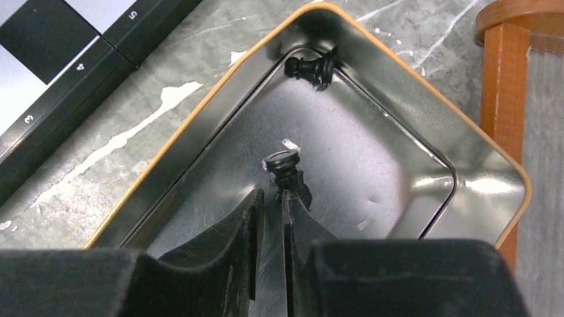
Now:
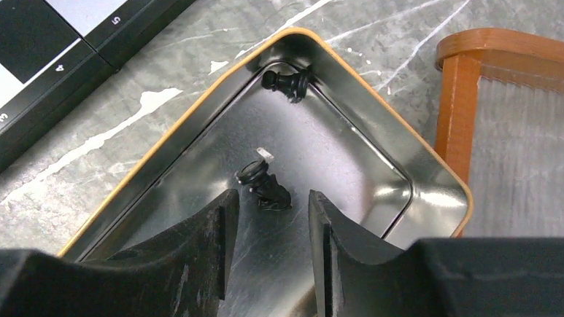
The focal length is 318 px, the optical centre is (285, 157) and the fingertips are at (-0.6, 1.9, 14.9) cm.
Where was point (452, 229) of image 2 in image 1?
[506, 220]
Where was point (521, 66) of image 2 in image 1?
out of view
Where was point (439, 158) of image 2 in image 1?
[489, 138]
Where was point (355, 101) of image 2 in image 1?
[387, 82]
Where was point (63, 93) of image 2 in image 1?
[85, 92]
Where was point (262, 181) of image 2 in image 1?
[288, 174]
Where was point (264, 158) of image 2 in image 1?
[290, 149]
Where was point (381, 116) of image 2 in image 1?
[417, 95]
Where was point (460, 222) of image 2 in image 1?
[516, 212]
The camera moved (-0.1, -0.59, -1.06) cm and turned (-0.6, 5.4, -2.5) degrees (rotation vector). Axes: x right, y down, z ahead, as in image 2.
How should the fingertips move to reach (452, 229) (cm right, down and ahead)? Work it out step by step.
In image 1: (506, 220)
Lens distortion: small
Without the rotation = (506, 220) rotated by (0.6, -5.4, 2.5) degrees = (461, 221)
Disparity in x = 461 − 452 = 9 px, too small to triangulate
Depth ≈ 14.0 cm
Right of the camera ≈ 7.5 cm
Down from the camera ≈ 3.2 cm
Offset = (right, down, depth) − fingertips = (7.5, 3.2, 14.0) − (-0.6, 1.9, 14.9) = (8.1, 1.3, -0.9) cm
Would the fingertips close on that exact spot? no
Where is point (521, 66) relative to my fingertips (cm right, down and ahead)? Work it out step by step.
In image 1: out of view, so can't triangulate
Depth ≈ 17.3 cm
Right of the camera ≈ 13.0 cm
Down from the camera ≈ -5.0 cm
Offset = (right, down, depth) − fingertips = (13.0, -5.0, 17.3) − (-0.6, 1.9, 14.9) = (13.6, -6.9, 2.4) cm
Would the fingertips close on that exact spot? no
